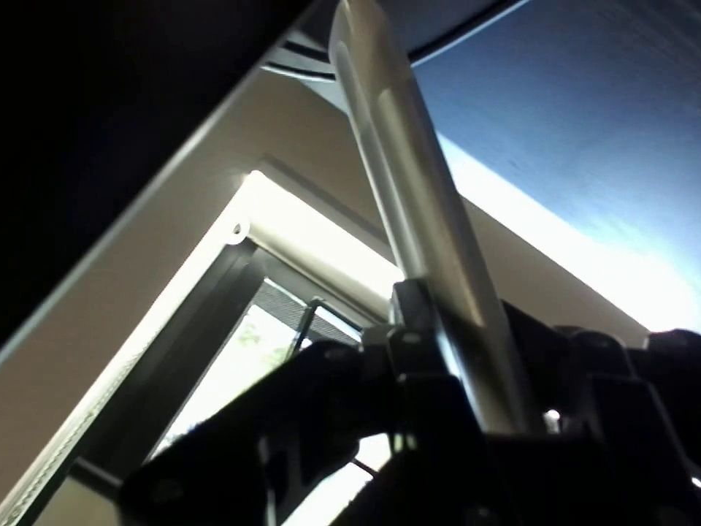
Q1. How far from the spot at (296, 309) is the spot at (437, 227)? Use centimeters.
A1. about 54.9 centimeters

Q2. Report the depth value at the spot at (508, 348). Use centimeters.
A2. about 13.3 centimeters

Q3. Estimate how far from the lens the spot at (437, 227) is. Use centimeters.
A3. about 14.6 centimeters

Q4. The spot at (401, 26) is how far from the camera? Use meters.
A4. about 0.404 meters

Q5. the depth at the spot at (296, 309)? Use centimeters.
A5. about 68.3 centimeters

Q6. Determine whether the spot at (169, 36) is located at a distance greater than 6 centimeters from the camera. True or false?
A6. true

